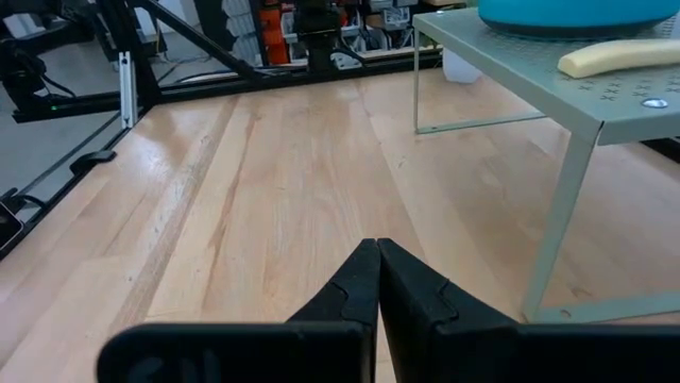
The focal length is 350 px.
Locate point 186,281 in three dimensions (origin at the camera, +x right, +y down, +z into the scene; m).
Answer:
(-0.136, 0.076, 0.300)

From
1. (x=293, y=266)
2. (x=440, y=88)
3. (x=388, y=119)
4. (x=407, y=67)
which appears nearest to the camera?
(x=293, y=266)

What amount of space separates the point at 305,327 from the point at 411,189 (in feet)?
1.16

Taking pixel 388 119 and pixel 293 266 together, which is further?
pixel 388 119

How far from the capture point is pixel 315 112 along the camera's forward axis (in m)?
0.59

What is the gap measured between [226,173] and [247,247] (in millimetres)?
154

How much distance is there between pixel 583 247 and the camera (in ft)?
0.94

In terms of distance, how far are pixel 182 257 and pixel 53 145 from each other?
46.9cm

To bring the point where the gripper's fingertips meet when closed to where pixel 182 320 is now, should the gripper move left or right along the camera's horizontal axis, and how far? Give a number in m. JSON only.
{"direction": "left", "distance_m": 0.135}

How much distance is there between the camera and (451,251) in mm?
298

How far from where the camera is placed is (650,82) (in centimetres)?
17.3

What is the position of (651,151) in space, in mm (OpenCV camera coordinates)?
(357, -49, 391)

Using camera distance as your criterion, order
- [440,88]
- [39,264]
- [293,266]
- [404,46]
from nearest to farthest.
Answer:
[293,266] < [39,264] < [440,88] < [404,46]

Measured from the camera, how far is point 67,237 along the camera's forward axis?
0.37 metres

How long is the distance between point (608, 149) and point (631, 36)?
0.20m

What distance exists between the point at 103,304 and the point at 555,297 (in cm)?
36.0

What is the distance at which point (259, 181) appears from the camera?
16.72 inches

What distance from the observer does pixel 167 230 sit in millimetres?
363

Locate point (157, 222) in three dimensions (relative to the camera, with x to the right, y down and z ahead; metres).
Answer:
(-0.201, 0.031, 0.375)

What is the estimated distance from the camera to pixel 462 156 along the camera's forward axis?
42.4 centimetres

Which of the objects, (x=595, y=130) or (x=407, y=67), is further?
(x=407, y=67)

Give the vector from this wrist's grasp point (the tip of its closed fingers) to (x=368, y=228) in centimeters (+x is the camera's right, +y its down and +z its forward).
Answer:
(1.5, 1.4, 22.5)

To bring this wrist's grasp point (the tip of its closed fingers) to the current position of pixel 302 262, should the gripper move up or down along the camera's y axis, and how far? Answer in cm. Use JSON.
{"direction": "down", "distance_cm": 4.1}

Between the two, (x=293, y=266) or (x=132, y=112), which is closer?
(x=293, y=266)

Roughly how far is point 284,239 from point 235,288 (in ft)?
0.22

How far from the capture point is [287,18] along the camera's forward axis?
2.39m

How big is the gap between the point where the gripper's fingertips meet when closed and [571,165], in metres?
0.12
